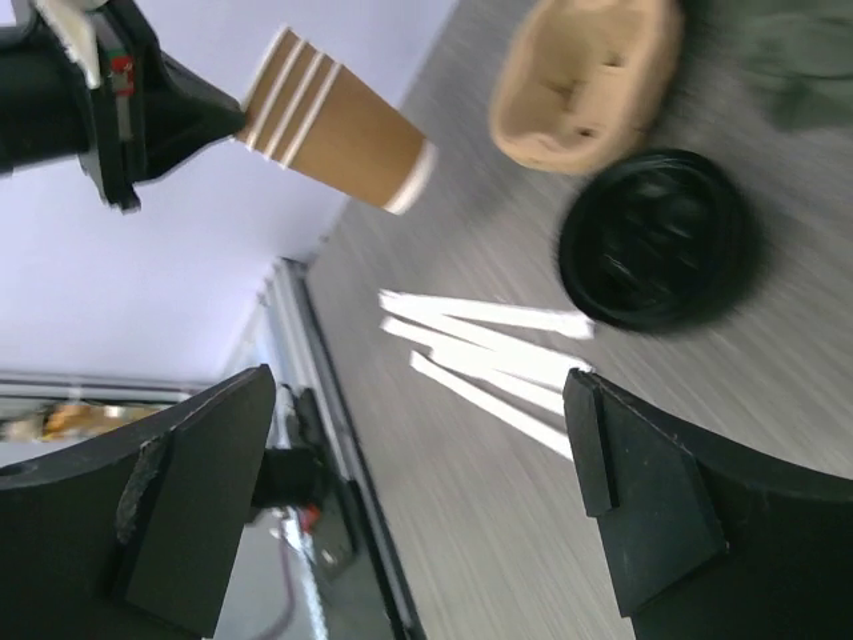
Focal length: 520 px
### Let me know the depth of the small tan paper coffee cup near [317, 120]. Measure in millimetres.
Roughly 337 millimetres.

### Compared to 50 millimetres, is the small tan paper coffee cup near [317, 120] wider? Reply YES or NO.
YES.

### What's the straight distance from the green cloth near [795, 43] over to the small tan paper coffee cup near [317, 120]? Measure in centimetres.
My estimate is 25.9 centimetres.

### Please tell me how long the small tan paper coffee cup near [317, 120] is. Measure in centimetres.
Around 13.0 centimetres, longest side.

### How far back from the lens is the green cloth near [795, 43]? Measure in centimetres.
Approximately 23.3 centimetres.

